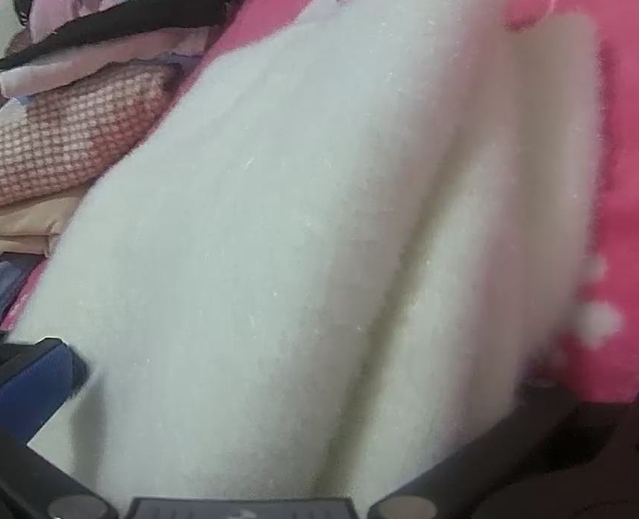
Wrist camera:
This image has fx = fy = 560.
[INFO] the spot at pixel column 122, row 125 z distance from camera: 64 cm
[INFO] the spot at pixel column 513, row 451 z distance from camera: 7 cm
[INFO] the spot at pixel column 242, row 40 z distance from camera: 53 cm
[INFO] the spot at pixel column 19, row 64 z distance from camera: 59 cm
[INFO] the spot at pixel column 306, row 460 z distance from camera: 9 cm
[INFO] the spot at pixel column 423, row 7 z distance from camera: 11 cm
